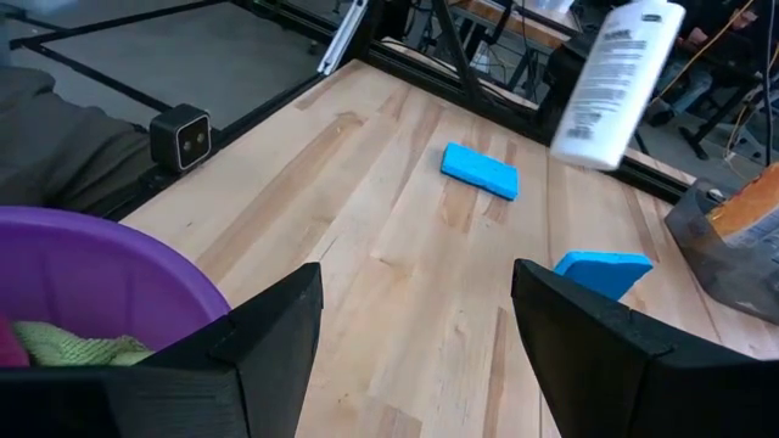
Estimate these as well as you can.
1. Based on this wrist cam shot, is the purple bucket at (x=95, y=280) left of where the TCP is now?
Yes
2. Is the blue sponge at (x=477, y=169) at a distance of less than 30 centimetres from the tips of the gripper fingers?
No
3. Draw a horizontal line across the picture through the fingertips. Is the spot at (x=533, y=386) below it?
Yes
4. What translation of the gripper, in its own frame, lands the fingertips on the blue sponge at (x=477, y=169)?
10.6 centimetres right / 6.9 centimetres down / 41.0 centimetres forward
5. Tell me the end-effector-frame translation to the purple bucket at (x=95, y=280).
12.6 centimetres left / 2.2 centimetres down / 4.0 centimetres forward
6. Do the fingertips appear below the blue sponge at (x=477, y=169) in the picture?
Yes
